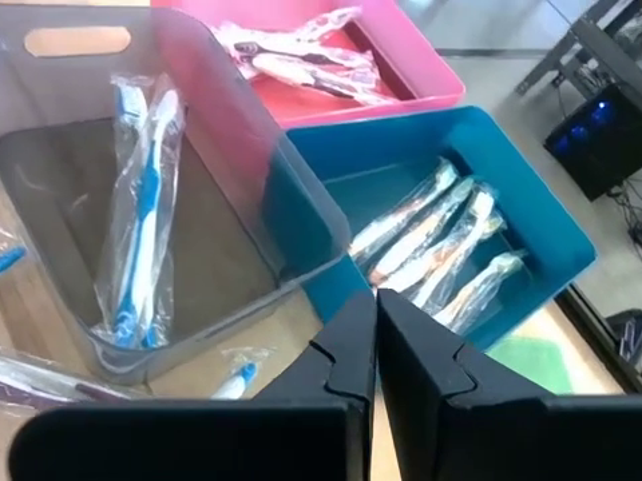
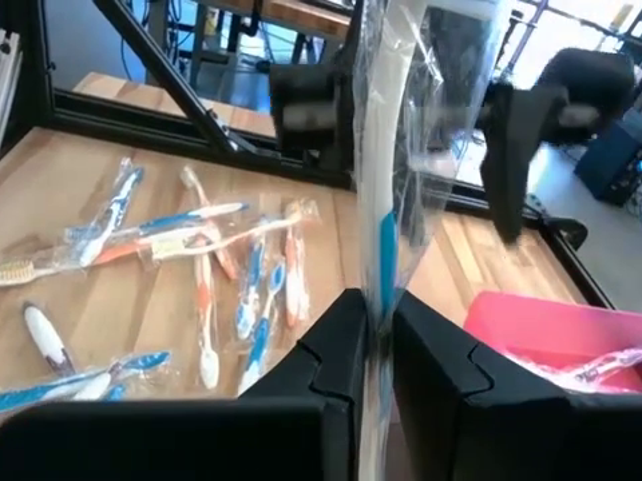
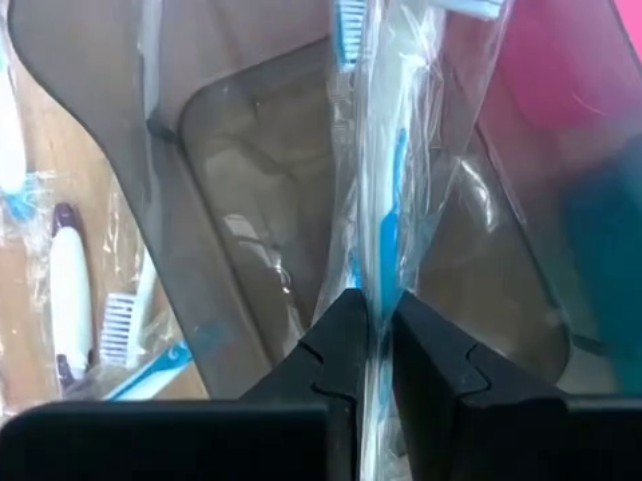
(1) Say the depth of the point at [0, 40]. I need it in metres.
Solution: 0.180
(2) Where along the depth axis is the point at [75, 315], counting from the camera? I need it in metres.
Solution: 0.177
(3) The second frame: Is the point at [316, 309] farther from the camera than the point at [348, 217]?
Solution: Nope.
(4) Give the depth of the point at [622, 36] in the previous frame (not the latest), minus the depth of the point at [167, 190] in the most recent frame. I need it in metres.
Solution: 2.888
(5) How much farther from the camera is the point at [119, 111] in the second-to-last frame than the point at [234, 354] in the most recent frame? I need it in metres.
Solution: 0.393
